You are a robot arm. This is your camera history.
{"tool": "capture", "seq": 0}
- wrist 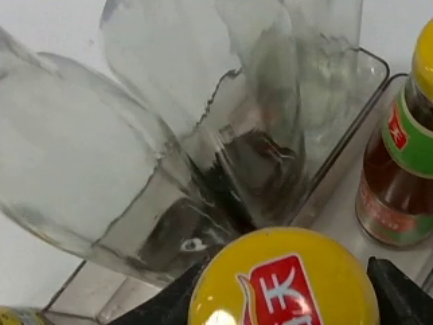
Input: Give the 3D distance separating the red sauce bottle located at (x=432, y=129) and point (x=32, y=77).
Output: 4.9 inches.
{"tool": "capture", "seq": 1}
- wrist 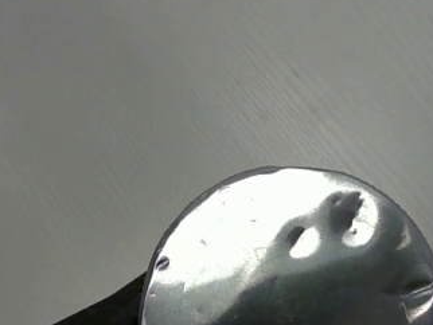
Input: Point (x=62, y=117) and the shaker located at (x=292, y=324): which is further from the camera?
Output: Point (x=62, y=117).
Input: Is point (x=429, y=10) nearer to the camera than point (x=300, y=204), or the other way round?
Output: Point (x=300, y=204).
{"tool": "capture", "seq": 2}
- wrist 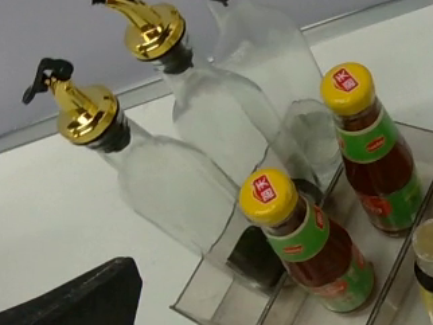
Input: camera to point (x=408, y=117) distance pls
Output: 19.7 inches.
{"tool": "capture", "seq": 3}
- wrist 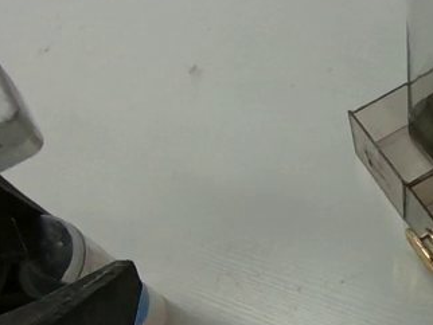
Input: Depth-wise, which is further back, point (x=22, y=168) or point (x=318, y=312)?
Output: Point (x=22, y=168).
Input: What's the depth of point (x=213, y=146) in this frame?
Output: 20.1 inches.
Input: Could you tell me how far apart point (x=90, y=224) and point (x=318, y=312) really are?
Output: 9.0 inches.
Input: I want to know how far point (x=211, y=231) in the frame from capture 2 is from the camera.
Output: 14.6 inches.
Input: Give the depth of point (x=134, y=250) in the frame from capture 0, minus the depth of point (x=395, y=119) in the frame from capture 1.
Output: -1.4 inches.
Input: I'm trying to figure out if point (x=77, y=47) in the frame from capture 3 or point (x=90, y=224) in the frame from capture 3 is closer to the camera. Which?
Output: Point (x=90, y=224) in the frame from capture 3.
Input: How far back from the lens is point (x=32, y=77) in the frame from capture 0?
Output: 5.4 inches.
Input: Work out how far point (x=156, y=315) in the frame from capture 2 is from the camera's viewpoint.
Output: 20.5 inches.
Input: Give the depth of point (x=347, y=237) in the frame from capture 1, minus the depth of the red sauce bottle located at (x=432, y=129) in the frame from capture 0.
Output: -3.3 inches.
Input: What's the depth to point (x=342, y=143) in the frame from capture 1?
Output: 9.6 inches.
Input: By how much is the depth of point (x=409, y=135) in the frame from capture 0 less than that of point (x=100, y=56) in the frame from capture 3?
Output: 16.7 inches.
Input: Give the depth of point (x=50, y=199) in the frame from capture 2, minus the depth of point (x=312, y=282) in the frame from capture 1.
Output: 22.7 inches.
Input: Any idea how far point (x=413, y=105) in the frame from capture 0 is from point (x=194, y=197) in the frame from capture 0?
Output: 3.5 inches.
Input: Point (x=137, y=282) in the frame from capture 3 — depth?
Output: 6.1 inches.
